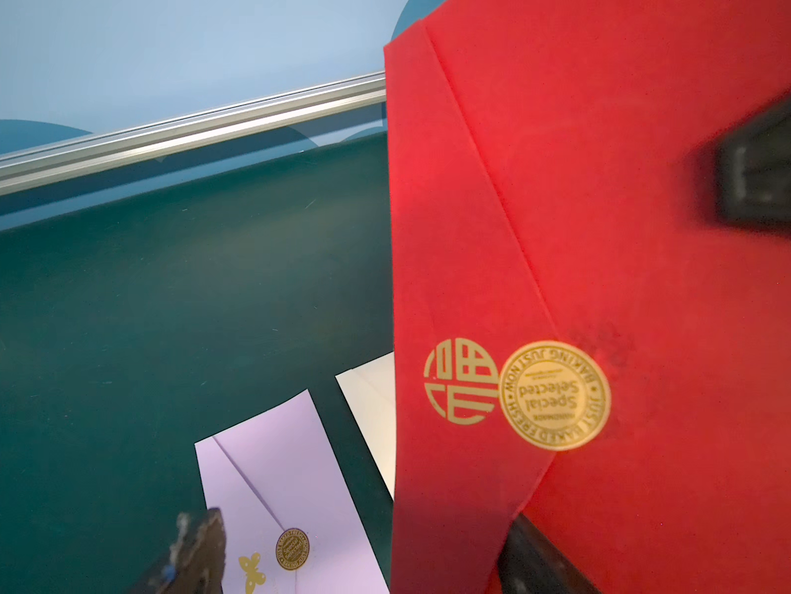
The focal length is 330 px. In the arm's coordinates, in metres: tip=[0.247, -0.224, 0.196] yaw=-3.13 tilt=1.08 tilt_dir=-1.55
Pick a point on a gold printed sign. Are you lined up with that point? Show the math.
Gold printed sign: pixel (459, 364)
Where the gripper would land if lowered vertically: (364, 548)
Error right in the picture ≈ 0.030 m
Error up in the picture ≈ 0.035 m
Picture right, in the arm's axes = (cos(yaw), sin(yaw)) = (cos(-3.13), sin(-3.13)) = (-1.000, -0.012)
Picture up, in the arm's axes = (-sin(yaw), cos(yaw)) = (0.012, -1.000)
Move = error right * picture right + error up * picture up = 0.030 * (-1.000, -0.012) + 0.035 * (0.012, -1.000) = (-0.030, -0.035) m
New position = tip + move = (0.247, -0.224) + (-0.030, -0.035) = (0.217, -0.259) m
Distance to move = sqrt((-0.030)^2 + (-0.035)^2) = 0.046 m
Lined up (within 0.02 m)? 0.046 >= 0.02, so no
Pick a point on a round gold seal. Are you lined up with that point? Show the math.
Round gold seal: pixel (554, 386)
Where the gripper would land if lowered vertically: (364, 548)
Error right in the picture ≈ 0.051 m
Error up in the picture ≈ 0.023 m
Picture right, in the arm's axes = (cos(yaw), sin(yaw)) = (cos(-3.13), sin(-3.13)) = (-1.000, -0.012)
Picture up, in the arm's axes = (-sin(yaw), cos(yaw)) = (0.012, -1.000)
Move = error right * picture right + error up * picture up = 0.051 * (-1.000, -0.012) + 0.023 * (0.012, -1.000) = (-0.051, -0.024) m
New position = tip + move = (0.247, -0.224) + (-0.051, -0.024) = (0.196, -0.248) m
Distance to move = sqrt((-0.051)^2 + (-0.024)^2) = 0.056 m
Lined up (within 0.02 m)? 0.056 >= 0.02, so no
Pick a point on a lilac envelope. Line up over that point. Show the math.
Lilac envelope: pixel (271, 477)
Where the gripper would land if lowered vertically: (364, 548)
Error right in the picture ≈ -0.076 m
Error up in the picture ≈ 0.048 m
Picture right, in the arm's axes = (cos(yaw), sin(yaw)) = (cos(-3.13), sin(-3.13)) = (-1.000, -0.012)
Picture up, in the arm's axes = (-sin(yaw), cos(yaw)) = (0.012, -1.000)
Move = error right * picture right + error up * picture up = -0.076 * (-1.000, -0.012) + 0.048 * (0.012, -1.000) = (0.077, -0.047) m
New position = tip + move = (0.247, -0.224) + (0.077, -0.047) = (0.324, -0.271) m
Distance to move = sqrt(0.077^2 + (-0.047)^2) = 0.090 m
Lined up already (within 0.02 m)? 0.090 >= 0.02, so no
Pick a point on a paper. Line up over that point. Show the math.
Paper: pixel (367, 384)
Where the gripper would land if lowered vertically: (364, 548)
Error right in the picture ≈ 0.004 m
Error up in the picture ≈ 0.122 m
Picture right, in the arm's axes = (cos(yaw), sin(yaw)) = (cos(-3.13), sin(-3.13)) = (-1.000, -0.012)
Picture up, in the arm's axes = (-sin(yaw), cos(yaw)) = (0.012, -1.000)
Move = error right * picture right + error up * picture up = 0.004 * (-1.000, -0.012) + 0.122 * (0.012, -1.000) = (-0.003, -0.122) m
New position = tip + move = (0.247, -0.224) + (-0.003, -0.122) = (0.244, -0.346) m
Distance to move = sqrt((-0.003)^2 + (-0.122)^2) = 0.122 m
Lined up already (within 0.02 m)? 0.122 >= 0.02, so no
